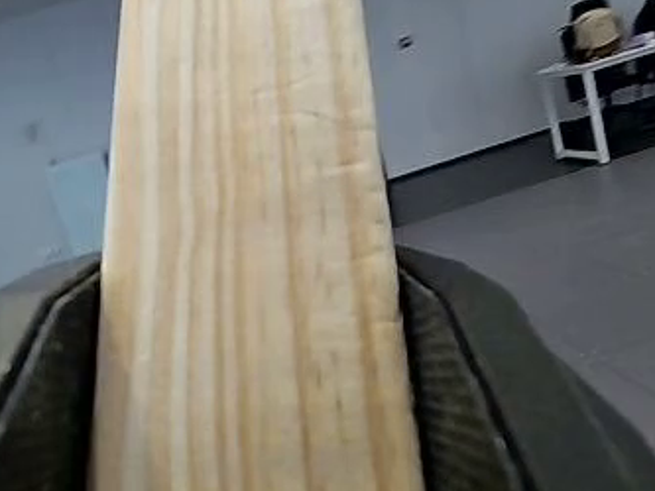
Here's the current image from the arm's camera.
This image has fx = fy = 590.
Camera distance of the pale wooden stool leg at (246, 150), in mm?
87 mm
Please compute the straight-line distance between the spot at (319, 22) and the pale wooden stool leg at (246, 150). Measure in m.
0.025 m
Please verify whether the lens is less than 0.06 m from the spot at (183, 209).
no
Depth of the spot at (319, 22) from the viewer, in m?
0.095 m
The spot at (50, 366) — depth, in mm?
66 mm
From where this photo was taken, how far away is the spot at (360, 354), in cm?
7.6 cm
